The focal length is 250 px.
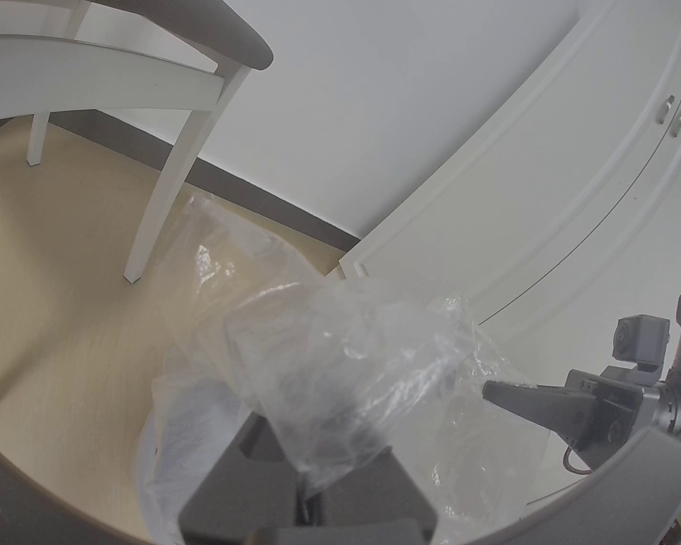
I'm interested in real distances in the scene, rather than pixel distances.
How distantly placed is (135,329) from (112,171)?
1.394 feet

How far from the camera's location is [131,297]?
0.343m

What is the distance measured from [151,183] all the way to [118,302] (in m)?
0.363

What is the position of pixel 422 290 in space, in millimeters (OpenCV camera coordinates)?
(205, 46, 616)

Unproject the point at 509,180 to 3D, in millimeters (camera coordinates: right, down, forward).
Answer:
(414, -206, 513)

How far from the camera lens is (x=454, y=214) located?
59.8 cm

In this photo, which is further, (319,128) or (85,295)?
(319,128)

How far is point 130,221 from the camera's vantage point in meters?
0.407

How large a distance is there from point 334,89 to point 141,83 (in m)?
0.606

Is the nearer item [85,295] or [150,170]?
[85,295]

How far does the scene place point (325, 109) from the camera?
0.604 m

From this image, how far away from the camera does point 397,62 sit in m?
0.547

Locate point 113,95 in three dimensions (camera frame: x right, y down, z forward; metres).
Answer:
(-0.140, -0.107, 0.089)

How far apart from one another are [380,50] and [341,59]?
4.64 inches

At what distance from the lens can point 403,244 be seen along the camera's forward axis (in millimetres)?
683

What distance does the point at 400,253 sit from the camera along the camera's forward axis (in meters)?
0.681

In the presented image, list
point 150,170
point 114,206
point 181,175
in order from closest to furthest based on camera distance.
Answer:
1. point 181,175
2. point 114,206
3. point 150,170

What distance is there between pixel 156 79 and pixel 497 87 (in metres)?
1.076

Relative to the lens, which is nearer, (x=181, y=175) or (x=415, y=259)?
(x=181, y=175)

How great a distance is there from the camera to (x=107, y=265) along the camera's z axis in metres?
0.329

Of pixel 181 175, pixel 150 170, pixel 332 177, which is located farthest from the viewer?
pixel 332 177

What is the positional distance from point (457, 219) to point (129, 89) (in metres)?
0.656

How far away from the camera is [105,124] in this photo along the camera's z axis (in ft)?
1.259
